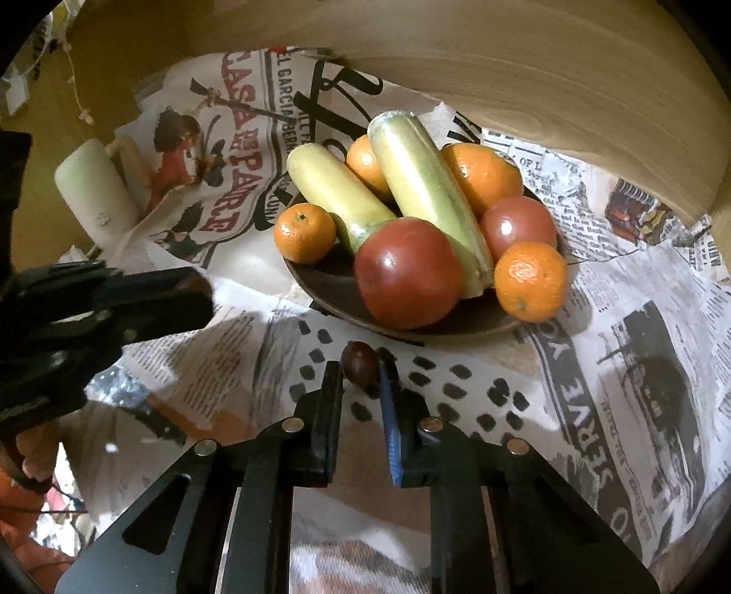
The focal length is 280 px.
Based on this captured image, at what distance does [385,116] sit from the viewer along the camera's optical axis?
134 millimetres

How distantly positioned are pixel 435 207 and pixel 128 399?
209 millimetres

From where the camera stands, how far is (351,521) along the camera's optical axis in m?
0.09

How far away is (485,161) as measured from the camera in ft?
0.47

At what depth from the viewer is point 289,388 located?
134 millimetres

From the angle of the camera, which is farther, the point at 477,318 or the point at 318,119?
the point at 318,119

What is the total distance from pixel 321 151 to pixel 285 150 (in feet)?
0.34

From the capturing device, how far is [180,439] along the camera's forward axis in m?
0.12

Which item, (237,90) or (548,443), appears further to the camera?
(237,90)

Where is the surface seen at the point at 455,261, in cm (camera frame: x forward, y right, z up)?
(11.1, 4.1, 1.7)

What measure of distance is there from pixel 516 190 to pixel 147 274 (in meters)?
0.21

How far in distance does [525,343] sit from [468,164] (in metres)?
0.11

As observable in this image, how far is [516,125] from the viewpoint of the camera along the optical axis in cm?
22.5

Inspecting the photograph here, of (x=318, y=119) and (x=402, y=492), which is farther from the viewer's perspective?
(x=318, y=119)

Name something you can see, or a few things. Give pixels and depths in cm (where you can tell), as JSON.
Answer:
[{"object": "small dark oval fruit", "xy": [360, 368], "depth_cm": 12.4}, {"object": "pale cylinder", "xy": [94, 197]}]

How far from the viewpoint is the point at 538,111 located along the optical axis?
0.20 meters

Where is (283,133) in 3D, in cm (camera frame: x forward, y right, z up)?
(23.3, -7.1, 16.5)

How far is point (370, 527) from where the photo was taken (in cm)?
8.8
